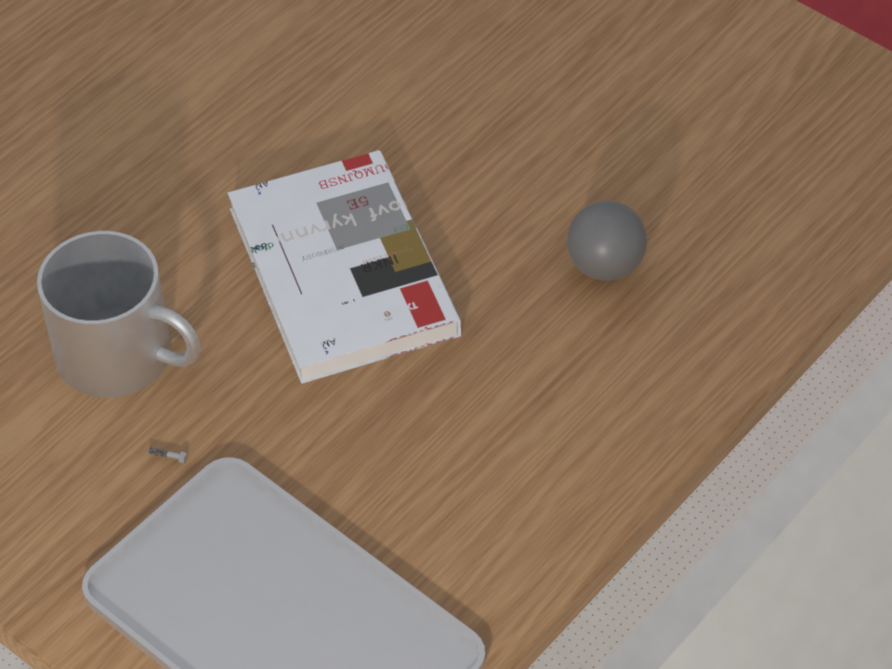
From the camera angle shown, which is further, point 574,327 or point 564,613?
point 574,327

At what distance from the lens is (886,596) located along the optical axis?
1.39 m

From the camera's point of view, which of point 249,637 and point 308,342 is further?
point 308,342

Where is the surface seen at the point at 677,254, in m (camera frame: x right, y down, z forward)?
(0.181, -0.063, 1.934)

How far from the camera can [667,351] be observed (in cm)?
187.4

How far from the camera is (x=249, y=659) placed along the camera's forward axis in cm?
171.1

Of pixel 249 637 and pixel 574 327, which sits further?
pixel 574 327

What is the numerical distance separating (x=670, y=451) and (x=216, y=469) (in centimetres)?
33.2

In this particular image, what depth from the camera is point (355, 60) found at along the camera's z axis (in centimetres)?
207.2

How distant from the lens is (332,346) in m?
1.86

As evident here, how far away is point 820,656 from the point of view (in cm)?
134.0

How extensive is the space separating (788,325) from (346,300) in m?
0.34

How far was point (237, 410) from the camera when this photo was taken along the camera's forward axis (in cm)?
184.8

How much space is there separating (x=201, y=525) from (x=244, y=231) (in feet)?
0.87

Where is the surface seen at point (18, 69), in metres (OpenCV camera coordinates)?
(-0.358, -0.222, 2.074)

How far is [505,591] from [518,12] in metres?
0.58

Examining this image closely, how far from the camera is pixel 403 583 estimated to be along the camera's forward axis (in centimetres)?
173.8
